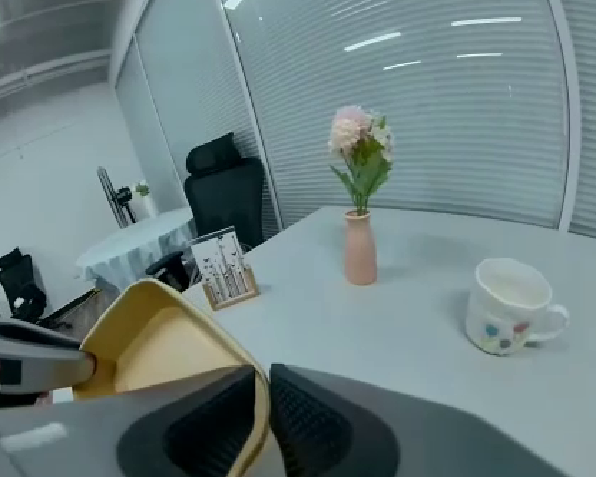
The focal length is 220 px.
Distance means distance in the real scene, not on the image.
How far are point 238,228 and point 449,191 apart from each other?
0.916 m

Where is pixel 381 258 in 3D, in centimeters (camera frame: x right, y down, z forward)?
(18.4, 4.2, 46.6)

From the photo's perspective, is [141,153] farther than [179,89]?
Yes

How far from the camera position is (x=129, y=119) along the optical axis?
6.228 feet

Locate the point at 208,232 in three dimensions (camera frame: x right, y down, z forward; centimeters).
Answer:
(-50.8, -3.8, 116.4)

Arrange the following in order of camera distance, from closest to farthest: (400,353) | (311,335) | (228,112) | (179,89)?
(400,353), (311,335), (228,112), (179,89)

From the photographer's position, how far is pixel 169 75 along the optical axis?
3.724 ft

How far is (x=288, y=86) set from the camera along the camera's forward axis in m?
0.766

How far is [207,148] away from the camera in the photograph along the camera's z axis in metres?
1.057

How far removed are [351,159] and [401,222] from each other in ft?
1.177

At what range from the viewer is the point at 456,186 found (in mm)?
591

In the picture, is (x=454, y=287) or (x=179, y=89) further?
(x=179, y=89)

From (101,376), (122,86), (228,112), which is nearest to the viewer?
(101,376)

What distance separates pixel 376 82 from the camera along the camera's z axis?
593 mm

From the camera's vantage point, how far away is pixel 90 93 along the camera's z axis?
168.5 cm

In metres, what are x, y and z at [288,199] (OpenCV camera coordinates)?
(-0.043, -0.187, 1.039)

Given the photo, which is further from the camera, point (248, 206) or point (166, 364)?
point (248, 206)

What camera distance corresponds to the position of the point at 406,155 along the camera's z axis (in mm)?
648

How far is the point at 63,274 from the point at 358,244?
328.7 cm

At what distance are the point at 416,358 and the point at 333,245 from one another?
352 mm

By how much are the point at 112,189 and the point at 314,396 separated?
2.610 metres

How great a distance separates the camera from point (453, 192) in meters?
0.601

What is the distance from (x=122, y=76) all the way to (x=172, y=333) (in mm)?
2903
